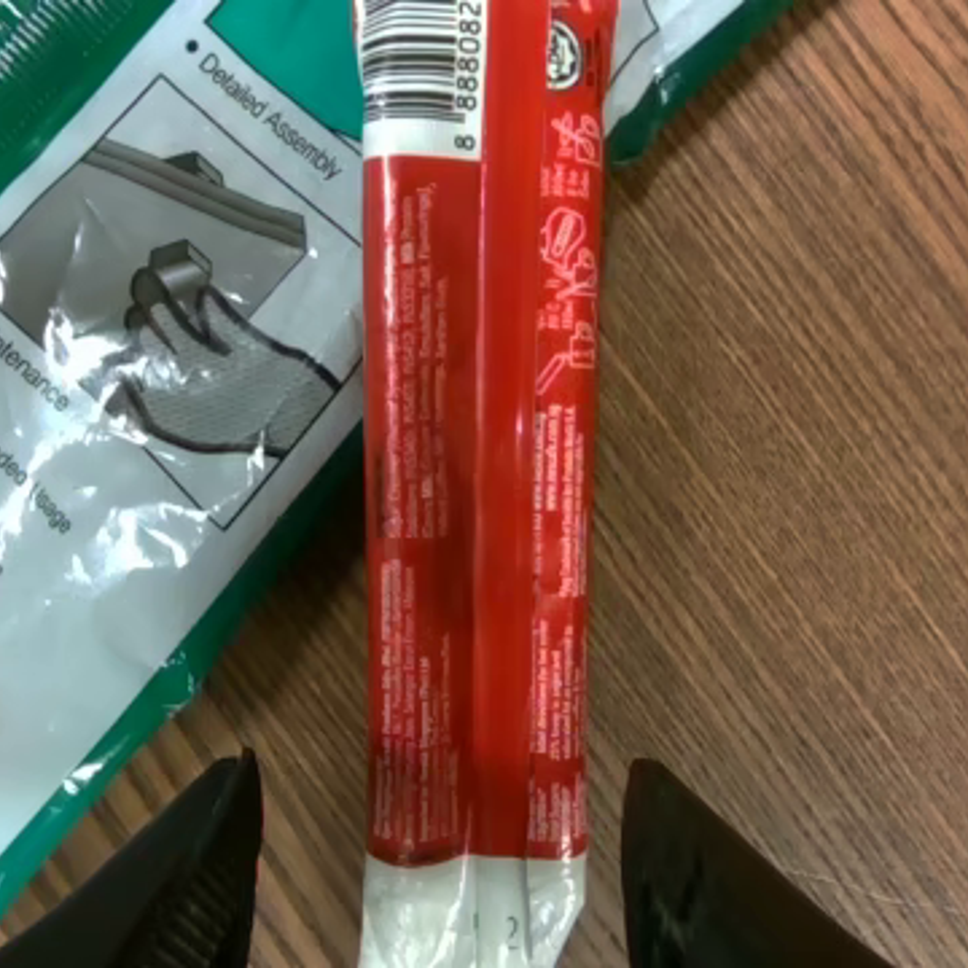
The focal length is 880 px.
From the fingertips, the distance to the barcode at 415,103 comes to 7.6 centimeters.
